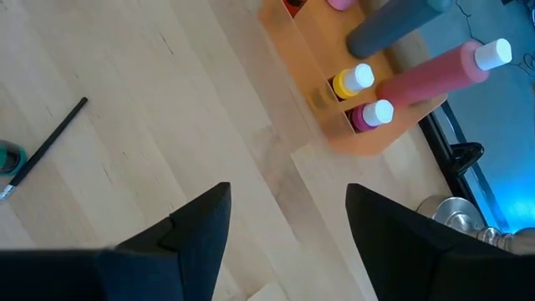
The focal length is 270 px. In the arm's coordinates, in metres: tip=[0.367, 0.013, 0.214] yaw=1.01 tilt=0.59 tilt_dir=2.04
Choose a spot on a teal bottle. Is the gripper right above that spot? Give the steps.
Teal bottle: at (13, 157)
Where the gripper would land: (211, 189)
Error right in the picture ~ -0.183 m
Error up in the picture ~ 0.028 m
Picture right, in the arm's axes = (cos(yaw), sin(yaw)) = (cos(1.01), sin(1.01)) = (0.532, 0.847)
Picture up, in the arm's axes = (-sin(yaw), cos(yaw)) = (-0.847, 0.532)
Move = error right * picture right + error up * picture up = -0.183 * (0.532, 0.847) + 0.028 * (-0.847, 0.532) = (-0.121, -0.140) m
Target = tip + move = (0.367, 0.013) + (-0.121, -0.140) = (0.246, -0.127) m
Length of the move = sqrt((-0.121)**2 + (-0.140)**2) = 0.185 m
Lined up (within 0.02 m)? 0.185 >= 0.02, so no
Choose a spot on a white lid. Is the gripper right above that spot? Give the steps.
White lid: at (495, 53)
Where the gripper would land: (211, 189)
Error right in the picture ~ 0.270 m
Error up in the picture ~ 0.144 m
Picture right, in the arm's axes = (cos(yaw), sin(yaw)) = (cos(1.01), sin(1.01)) = (0.532, 0.847)
Picture up, in the arm's axes = (-sin(yaw), cos(yaw)) = (-0.847, 0.532)
Move = error right * picture right + error up * picture up = 0.270 * (0.532, 0.847) + 0.144 * (-0.847, 0.532) = (0.022, 0.305) m
Target = tip + move = (0.367, 0.013) + (0.022, 0.305) = (0.389, 0.318) m
Length of the move = sqrt(0.022**2 + 0.305**2) = 0.306 m
Lined up (within 0.02 m)? 0.306 >= 0.02, so no
